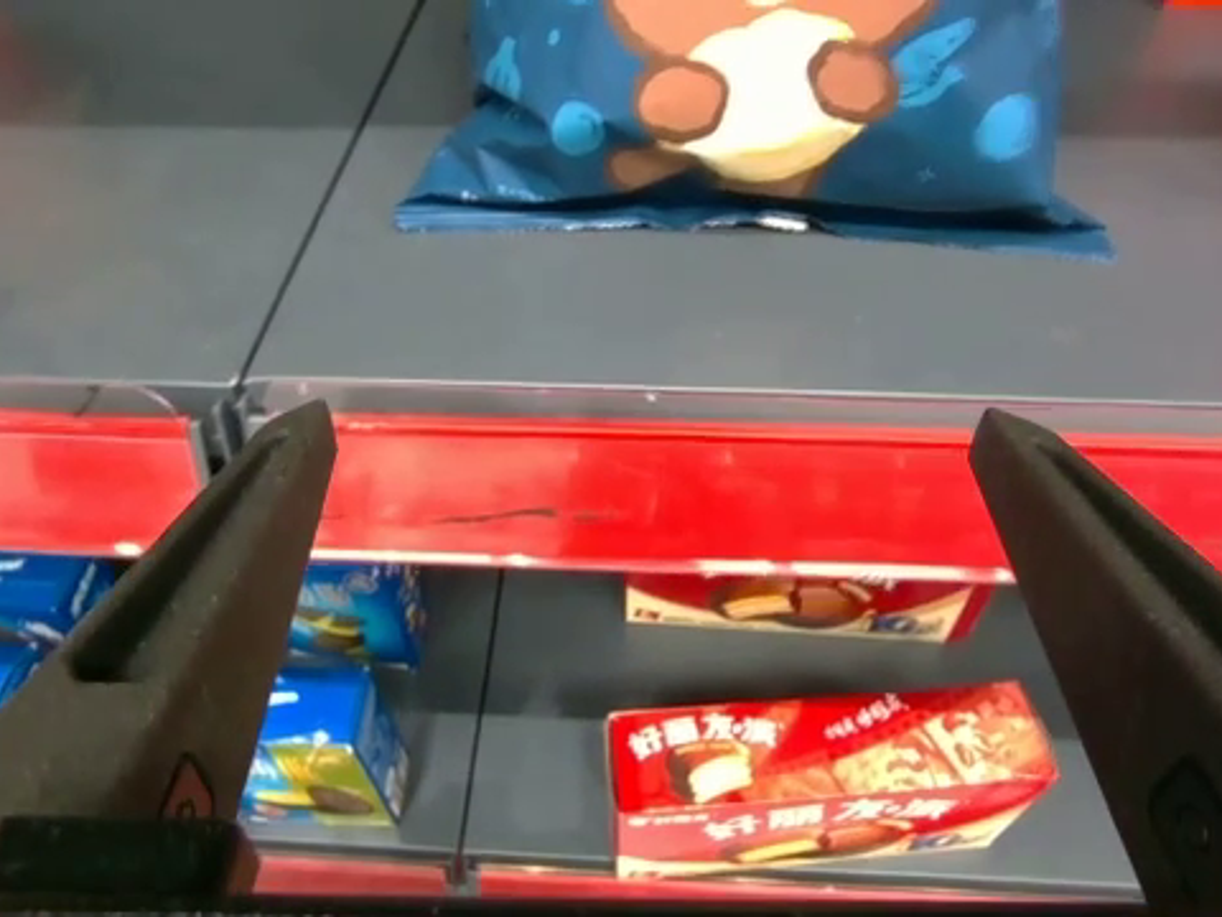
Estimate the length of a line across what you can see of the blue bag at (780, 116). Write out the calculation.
Physical size ~ 16.1 cm
Edges: (476, 104), (1056, 127)
Size in pixels = sqrt((1056 - 476)**2 + (127 - 104)**2) = 580 px
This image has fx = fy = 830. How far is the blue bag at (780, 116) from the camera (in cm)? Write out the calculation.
Depth = focal length * physical size / size in pixels = 830 * 16.1 / 580 = 23.0 cm
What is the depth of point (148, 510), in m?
0.223
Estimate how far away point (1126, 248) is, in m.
0.239
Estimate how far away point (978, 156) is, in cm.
21.6
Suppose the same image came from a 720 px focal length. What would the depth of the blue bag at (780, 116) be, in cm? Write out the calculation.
Depth = focal length * physical size / size in pixels = 720 * 16.1 / 580 = 20.0 cm
